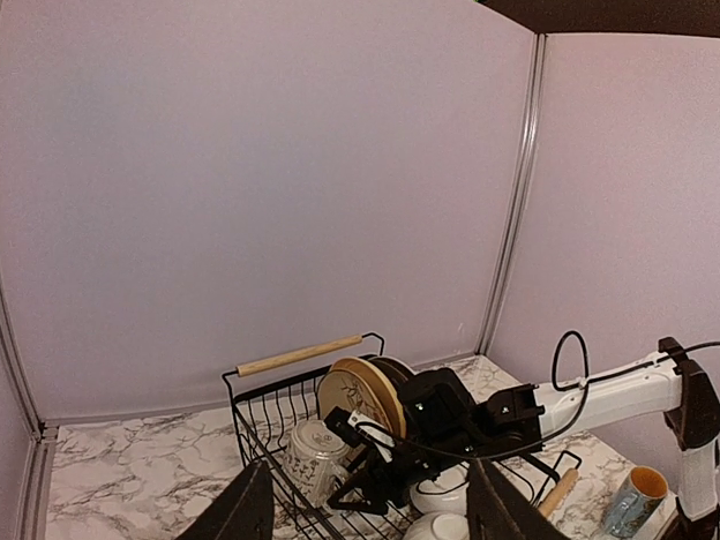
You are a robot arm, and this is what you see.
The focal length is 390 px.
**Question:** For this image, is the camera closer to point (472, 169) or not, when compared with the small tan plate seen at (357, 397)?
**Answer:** no

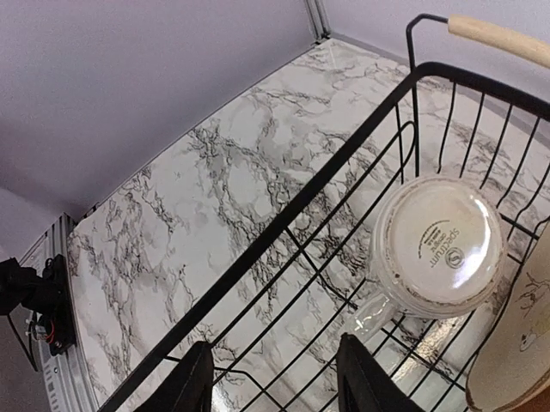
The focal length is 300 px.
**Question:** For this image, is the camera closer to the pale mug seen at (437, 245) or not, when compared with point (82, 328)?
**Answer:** yes

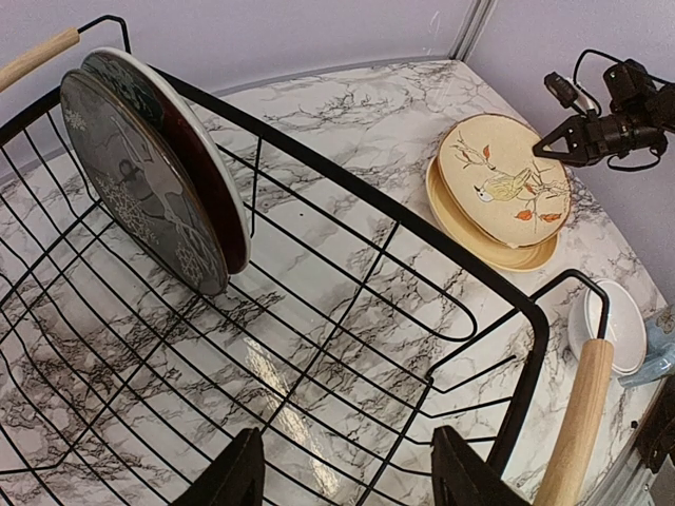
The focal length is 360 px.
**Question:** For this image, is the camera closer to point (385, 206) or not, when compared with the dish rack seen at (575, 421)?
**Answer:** no

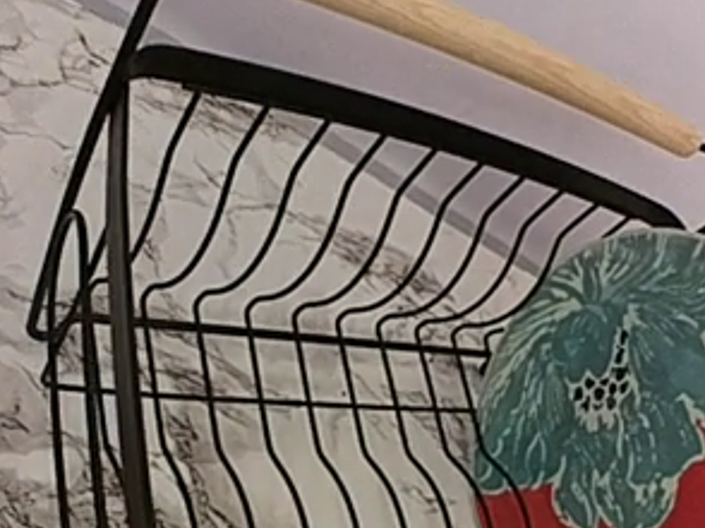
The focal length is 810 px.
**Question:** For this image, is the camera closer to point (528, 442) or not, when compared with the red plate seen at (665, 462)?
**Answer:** no

